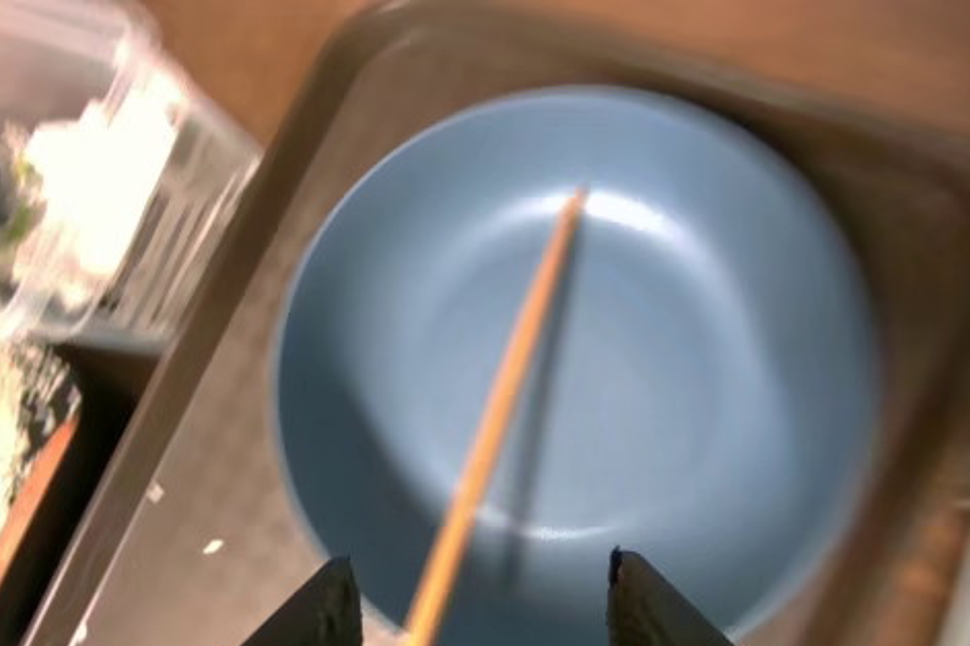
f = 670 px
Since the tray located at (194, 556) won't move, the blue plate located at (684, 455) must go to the left in the image to meet it.
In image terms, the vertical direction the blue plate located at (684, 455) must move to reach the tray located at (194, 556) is down.
